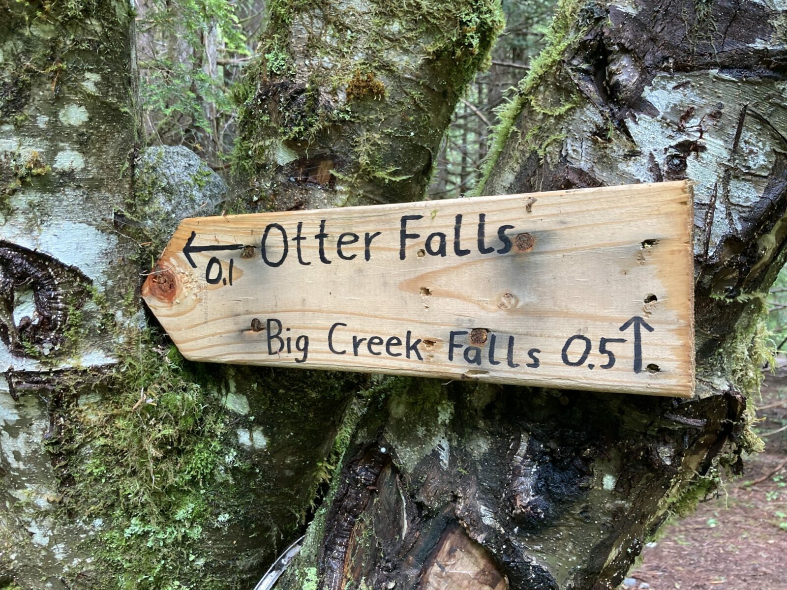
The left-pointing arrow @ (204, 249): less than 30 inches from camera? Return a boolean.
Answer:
true
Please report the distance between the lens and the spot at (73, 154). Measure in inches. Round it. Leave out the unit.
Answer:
20
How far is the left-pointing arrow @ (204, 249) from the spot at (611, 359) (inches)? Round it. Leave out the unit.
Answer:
13
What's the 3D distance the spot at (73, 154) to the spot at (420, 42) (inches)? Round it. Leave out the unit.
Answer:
12
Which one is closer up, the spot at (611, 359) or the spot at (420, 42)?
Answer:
spot at (611, 359)
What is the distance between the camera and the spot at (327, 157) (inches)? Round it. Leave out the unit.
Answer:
20
